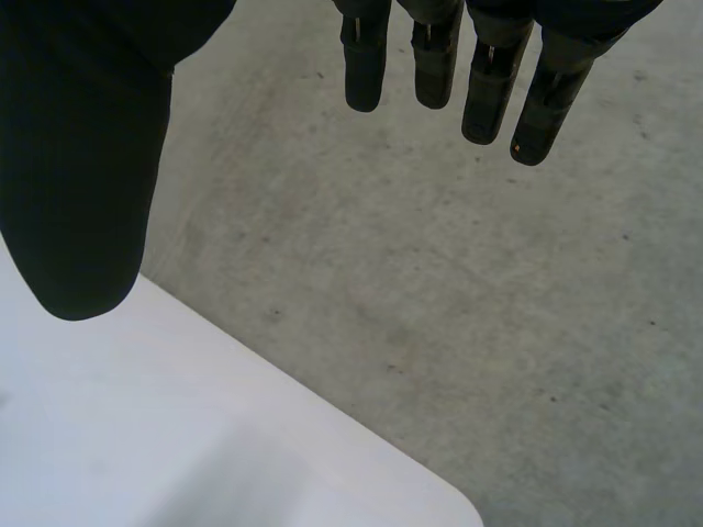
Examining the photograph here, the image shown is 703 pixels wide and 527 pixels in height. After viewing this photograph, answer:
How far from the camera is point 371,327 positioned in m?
0.683

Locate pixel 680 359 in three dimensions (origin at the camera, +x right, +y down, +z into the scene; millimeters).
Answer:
(485, 145, 624)

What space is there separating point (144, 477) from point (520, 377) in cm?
52.4

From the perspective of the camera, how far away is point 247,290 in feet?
2.308

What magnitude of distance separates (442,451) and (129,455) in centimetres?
47.6

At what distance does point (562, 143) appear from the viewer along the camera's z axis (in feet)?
2.005

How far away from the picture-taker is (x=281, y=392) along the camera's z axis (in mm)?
653

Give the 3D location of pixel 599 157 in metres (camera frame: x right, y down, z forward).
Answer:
(0.356, -0.145, 0.607)

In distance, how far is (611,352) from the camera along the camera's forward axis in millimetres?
637

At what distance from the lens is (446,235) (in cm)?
64.9

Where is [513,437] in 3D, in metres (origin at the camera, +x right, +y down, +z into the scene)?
(0.260, 0.278, 0.673)

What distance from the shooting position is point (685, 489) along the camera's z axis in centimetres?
64.6

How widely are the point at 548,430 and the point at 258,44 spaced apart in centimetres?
74.0

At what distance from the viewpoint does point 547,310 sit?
2.106 ft

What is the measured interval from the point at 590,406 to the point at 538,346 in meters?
0.122

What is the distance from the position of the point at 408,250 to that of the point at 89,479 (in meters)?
0.474

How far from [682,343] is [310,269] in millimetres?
558

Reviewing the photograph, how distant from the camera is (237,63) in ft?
2.164
